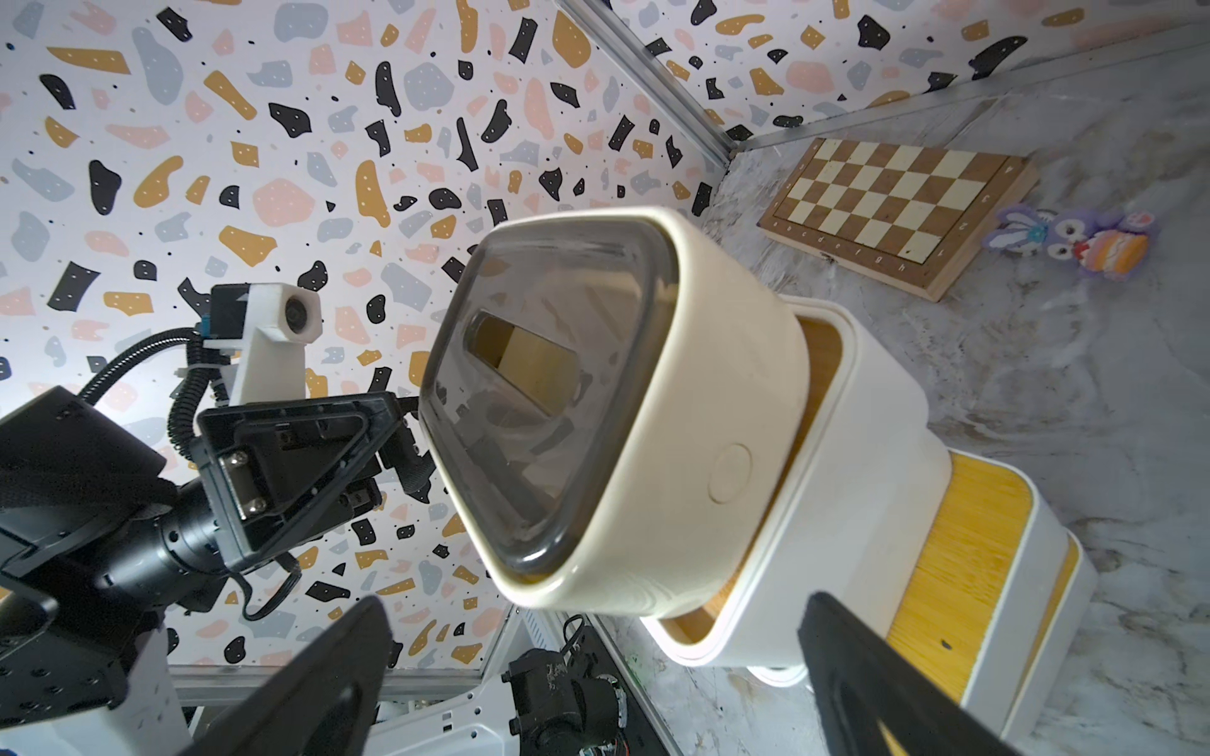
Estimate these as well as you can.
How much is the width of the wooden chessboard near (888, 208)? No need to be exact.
Around 13 centimetres across.
